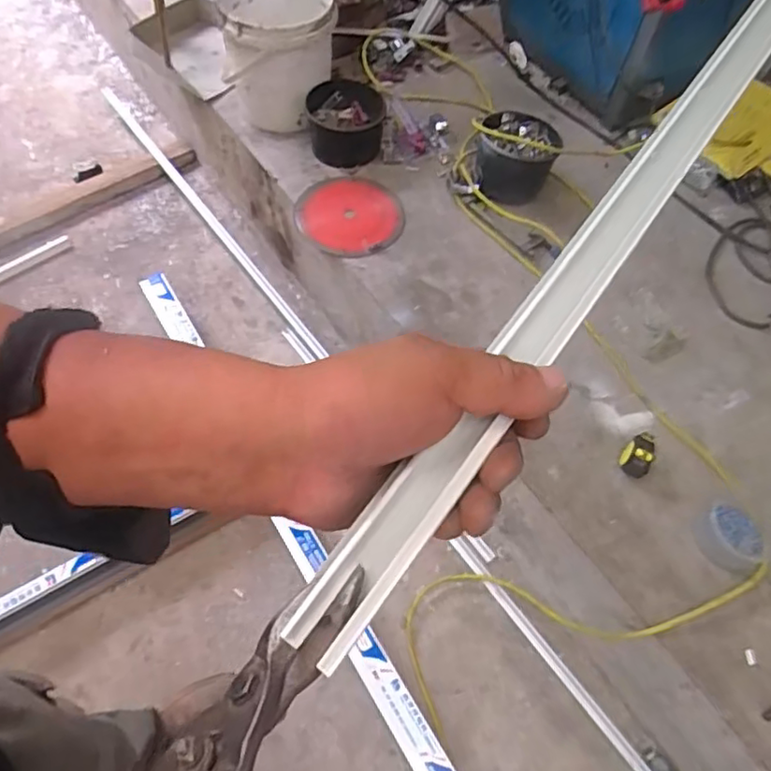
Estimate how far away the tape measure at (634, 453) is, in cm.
96.5
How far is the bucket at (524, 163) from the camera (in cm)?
125.6
